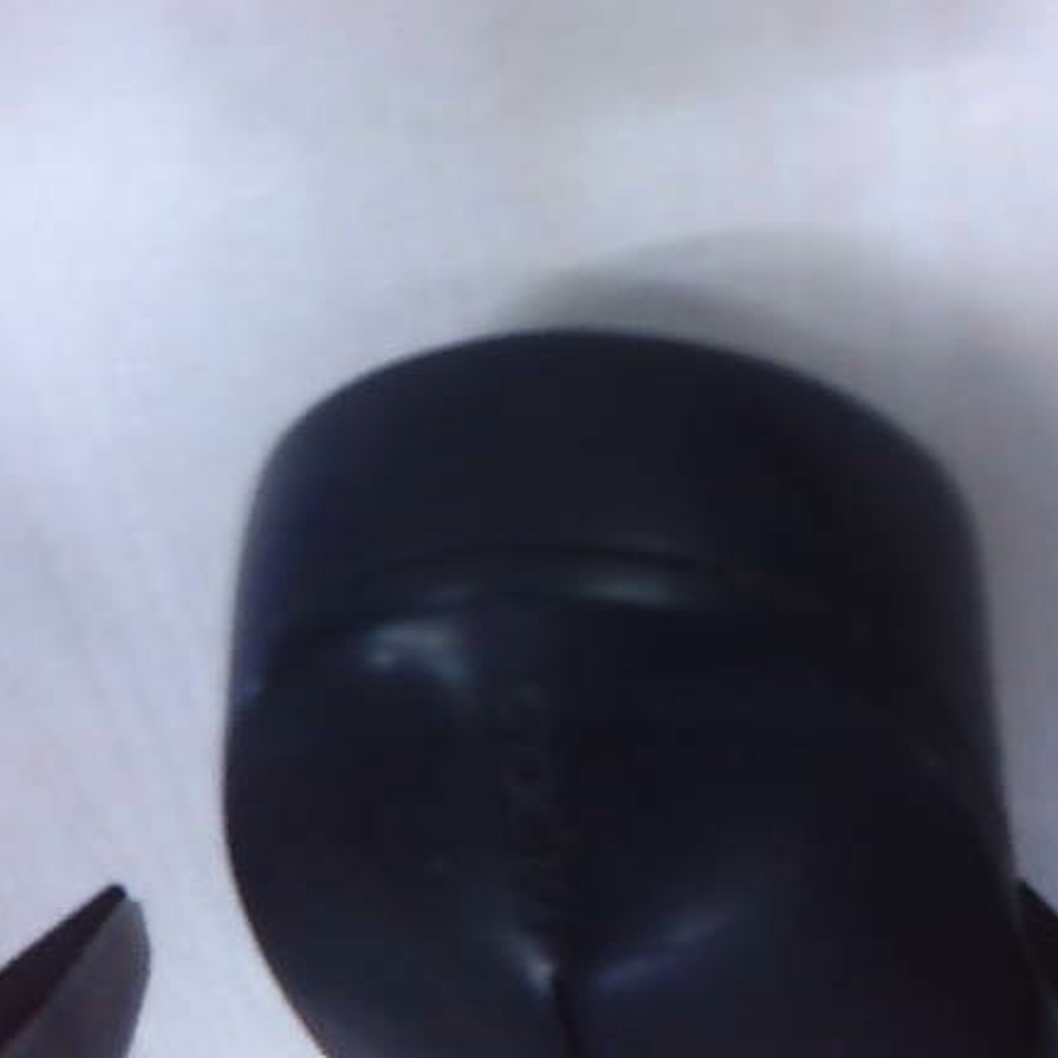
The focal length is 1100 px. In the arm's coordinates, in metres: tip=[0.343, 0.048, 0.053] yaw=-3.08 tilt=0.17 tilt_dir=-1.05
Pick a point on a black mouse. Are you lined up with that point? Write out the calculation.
Black mouse: at (616, 735)
Where the gripper would land: (567, 901)
Gap right in the image ≈ 0.007 m
Gap up in the image ≈ 0.026 m
Image right, in the arm's axes = (cos(yaw), sin(yaw)) = (cos(-3.08), sin(-3.08)) = (-0.998, -0.062)
Image up, in the arm's axes = (-sin(yaw), cos(yaw)) = (0.062, -0.998)
Move = gap right · image right + gap up · image up = 0.007 · (-0.998, -0.062) + 0.026 · (0.062, -0.998) = (-0.005, -0.026) m
Target = tip + move = (0.343, 0.048) + (-0.005, -0.026) = (0.338, 0.022) m
Distance to move = √((-0.005)² + (-0.026)²) = 0.026 m
Lined up (within 0.02 m)? 0.026 ≥ 0.02, so no
